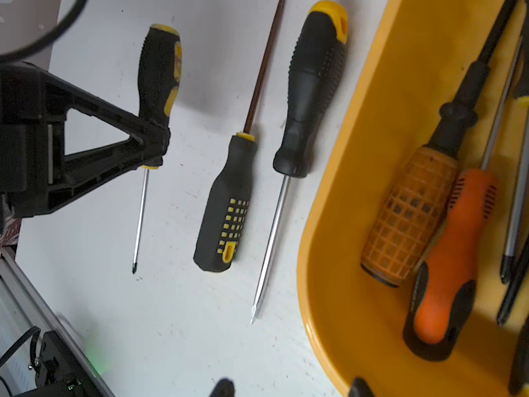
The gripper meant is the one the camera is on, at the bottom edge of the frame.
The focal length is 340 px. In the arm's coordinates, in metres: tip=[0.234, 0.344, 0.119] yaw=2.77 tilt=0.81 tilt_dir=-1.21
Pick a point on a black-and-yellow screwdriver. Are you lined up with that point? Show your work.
Black-and-yellow screwdriver: at (159, 70)
Where the gripper would land if it went straight down: (374, 340)
Error right in the picture ≈ -0.111 m
Error up in the picture ≈ 0.131 m
Picture right, in the arm's axes = (cos(yaw), sin(yaw)) = (cos(2.77), sin(2.77)) = (-0.932, 0.363)
Picture up, in the arm's axes = (-sin(yaw), cos(yaw)) = (-0.363, -0.932)
Move = error right × picture right + error up × picture up = -0.111 × (-0.932, 0.363) + 0.131 × (-0.363, -0.932) = (0.056, -0.162) m
Target = tip + move = (0.234, 0.344) + (0.056, -0.162) = (0.290, 0.182) m
Length of the move = √(0.056² + (-0.162)²) = 0.171 m
Lined up (within 0.02 m)? 0.171 ≥ 0.02, so no
